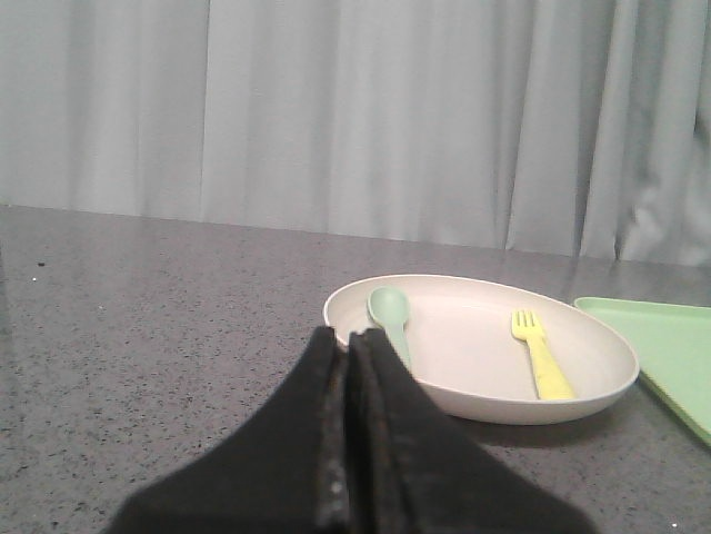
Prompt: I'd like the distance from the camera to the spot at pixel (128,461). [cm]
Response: 27.3

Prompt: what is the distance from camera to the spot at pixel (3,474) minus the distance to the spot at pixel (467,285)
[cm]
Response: -25.8

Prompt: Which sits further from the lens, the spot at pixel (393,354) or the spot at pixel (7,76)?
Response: spot at pixel (7,76)

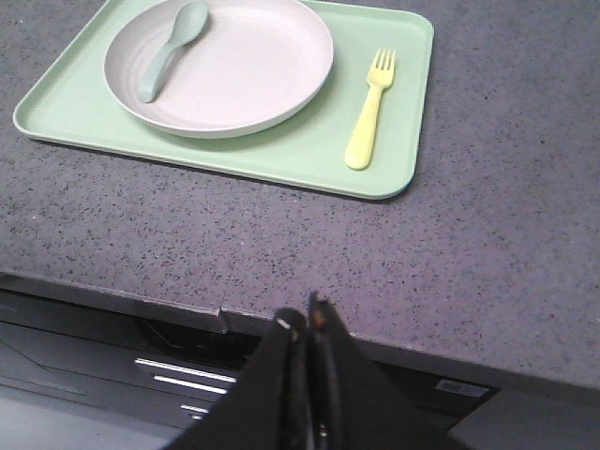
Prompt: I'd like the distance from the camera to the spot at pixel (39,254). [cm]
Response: 36.2

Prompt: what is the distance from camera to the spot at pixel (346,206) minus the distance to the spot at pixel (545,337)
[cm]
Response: 6.9

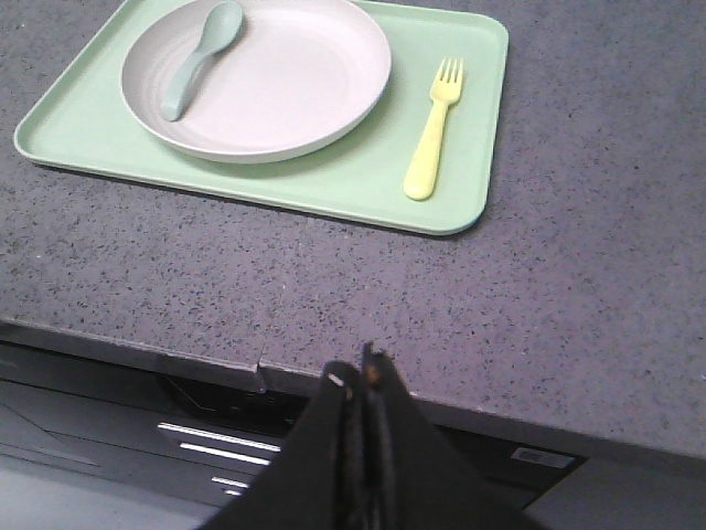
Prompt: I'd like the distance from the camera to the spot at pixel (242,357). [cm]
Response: 33.2

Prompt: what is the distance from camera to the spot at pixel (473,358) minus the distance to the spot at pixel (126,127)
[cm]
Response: -12.7

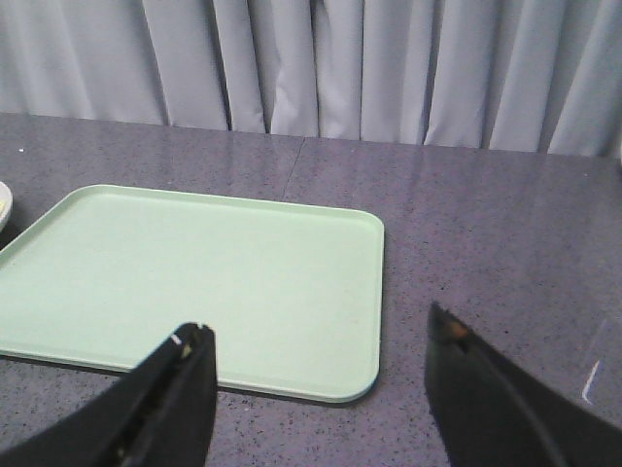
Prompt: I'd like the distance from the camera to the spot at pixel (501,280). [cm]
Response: 46.8

